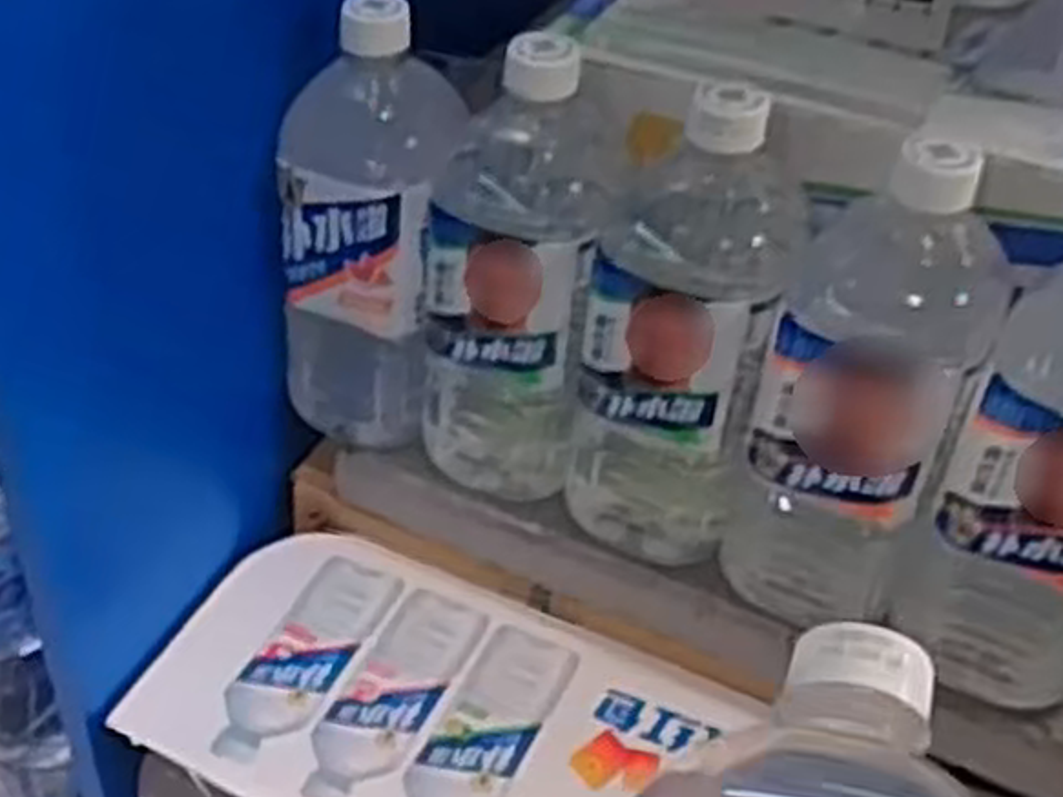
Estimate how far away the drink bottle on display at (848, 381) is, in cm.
57.4
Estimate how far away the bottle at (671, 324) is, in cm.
60.9
